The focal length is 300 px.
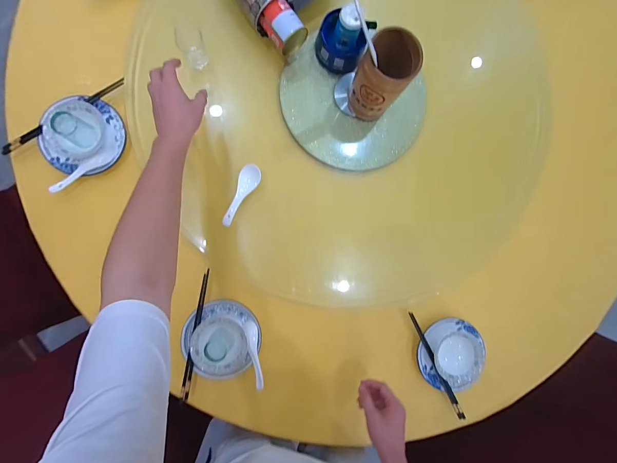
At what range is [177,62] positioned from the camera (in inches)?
20.33

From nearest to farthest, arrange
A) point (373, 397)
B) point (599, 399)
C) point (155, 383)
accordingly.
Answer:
1. point (155, 383)
2. point (373, 397)
3. point (599, 399)

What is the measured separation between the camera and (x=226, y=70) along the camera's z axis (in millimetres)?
685

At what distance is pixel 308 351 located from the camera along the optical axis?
69.5 cm

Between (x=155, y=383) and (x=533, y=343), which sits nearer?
(x=155, y=383)

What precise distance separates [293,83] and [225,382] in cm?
68.3

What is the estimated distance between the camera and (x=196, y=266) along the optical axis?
642 millimetres

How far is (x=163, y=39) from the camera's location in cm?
67.0

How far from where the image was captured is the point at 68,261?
25.89 inches

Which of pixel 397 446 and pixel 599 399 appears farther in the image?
pixel 599 399

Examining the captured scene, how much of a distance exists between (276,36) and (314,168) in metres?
0.272

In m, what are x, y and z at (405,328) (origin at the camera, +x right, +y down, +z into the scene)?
(0.231, 0.231, 0.716)

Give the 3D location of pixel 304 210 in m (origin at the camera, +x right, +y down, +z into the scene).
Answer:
(-0.009, -0.049, 0.705)

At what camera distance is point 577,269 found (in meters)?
0.713

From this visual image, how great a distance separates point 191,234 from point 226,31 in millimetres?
475

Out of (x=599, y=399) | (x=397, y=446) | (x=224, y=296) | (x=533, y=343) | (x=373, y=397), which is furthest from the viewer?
(x=599, y=399)

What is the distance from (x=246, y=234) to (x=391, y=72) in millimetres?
442

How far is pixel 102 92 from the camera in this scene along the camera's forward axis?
631 mm

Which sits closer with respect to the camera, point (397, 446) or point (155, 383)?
point (155, 383)

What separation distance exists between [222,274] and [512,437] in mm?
896

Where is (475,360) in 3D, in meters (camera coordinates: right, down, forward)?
(0.378, 0.293, 0.679)

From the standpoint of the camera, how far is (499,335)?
774 millimetres

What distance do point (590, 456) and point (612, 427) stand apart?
0.636 metres
